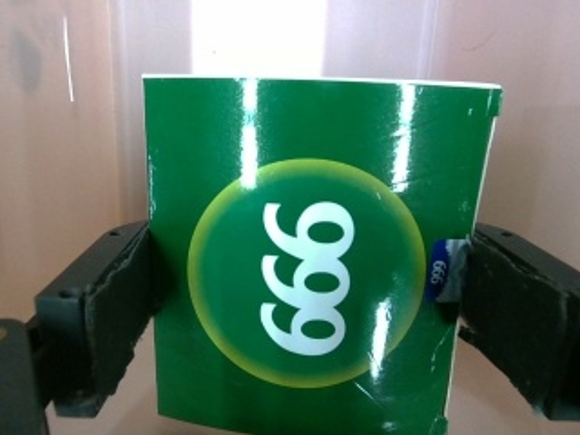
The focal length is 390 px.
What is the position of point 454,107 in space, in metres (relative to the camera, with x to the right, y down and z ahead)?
(0.029, -0.019, 0.071)

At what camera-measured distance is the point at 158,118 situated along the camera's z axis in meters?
0.073

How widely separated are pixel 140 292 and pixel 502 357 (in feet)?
0.237

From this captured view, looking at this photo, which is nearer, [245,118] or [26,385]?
[26,385]

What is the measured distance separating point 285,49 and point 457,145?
0.393ft

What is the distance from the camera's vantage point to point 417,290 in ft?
0.261

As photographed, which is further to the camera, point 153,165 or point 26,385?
point 153,165

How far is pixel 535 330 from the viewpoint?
6.9 cm

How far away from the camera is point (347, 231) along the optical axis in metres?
0.076

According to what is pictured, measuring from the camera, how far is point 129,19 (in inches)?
6.48

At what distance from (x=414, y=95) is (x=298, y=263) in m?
0.037

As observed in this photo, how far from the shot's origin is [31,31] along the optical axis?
164 mm

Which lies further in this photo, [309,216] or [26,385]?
[309,216]

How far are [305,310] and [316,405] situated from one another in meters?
0.022

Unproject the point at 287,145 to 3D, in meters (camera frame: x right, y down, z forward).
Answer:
(-0.001, -0.013, 0.072)

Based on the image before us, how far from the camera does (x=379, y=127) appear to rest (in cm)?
7.1

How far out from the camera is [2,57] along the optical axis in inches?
6.51

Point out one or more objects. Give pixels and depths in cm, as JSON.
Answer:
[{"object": "green box", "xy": [310, 245], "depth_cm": 7.7}]
